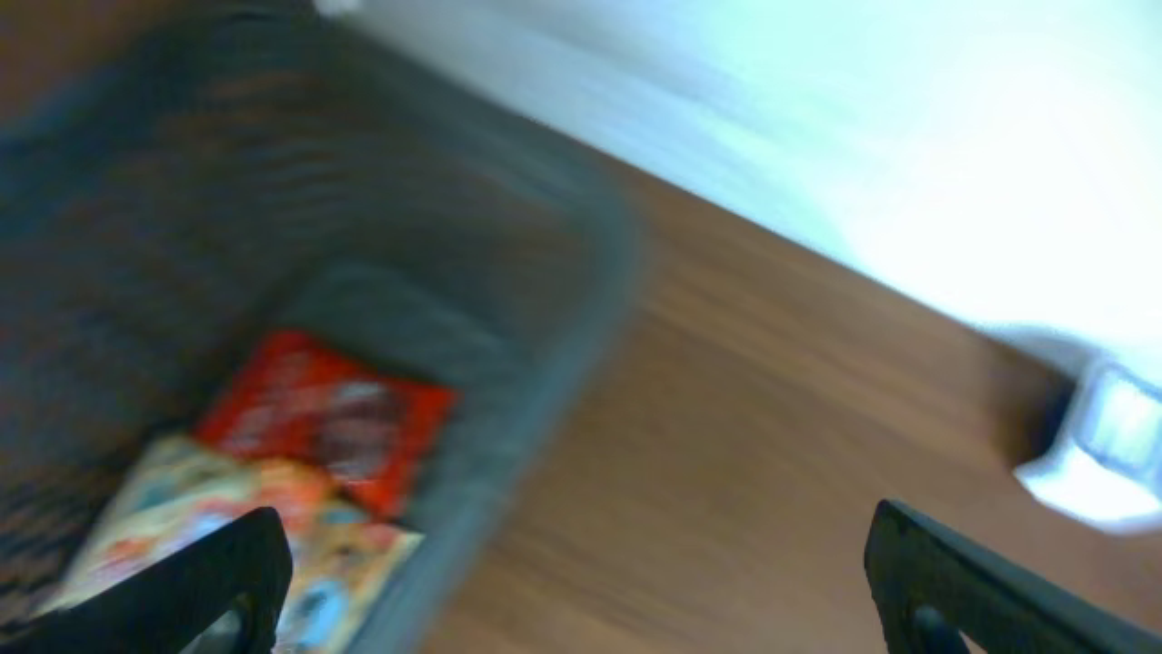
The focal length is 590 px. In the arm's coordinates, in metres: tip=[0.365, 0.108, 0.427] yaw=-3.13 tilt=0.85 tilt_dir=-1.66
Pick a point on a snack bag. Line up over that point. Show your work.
Snack bag: at (313, 409)
Where the gripper would land: (522, 559)
Offset right in the picture ≈ -0.173 m
Offset up in the picture ≈ 0.109 m
Picture right, in the arm's axes = (cos(yaw), sin(yaw)) = (cos(-3.13), sin(-3.13)) = (-1.000, -0.012)
Picture up, in the arm's axes = (-sin(yaw), cos(yaw)) = (0.012, -1.000)
Move = offset right × picture right + offset up × picture up = -0.173 × (-1.000, -0.012) + 0.109 × (0.012, -1.000) = (0.174, -0.107) m
Goal = tip + move = (0.365, 0.108) + (0.174, -0.107) = (0.539, 0.001) m
Length of the move = √(0.174² + (-0.107)²) = 0.204 m
Lined up before the move (within 0.02 m)? 0.204 ≥ 0.02, so no
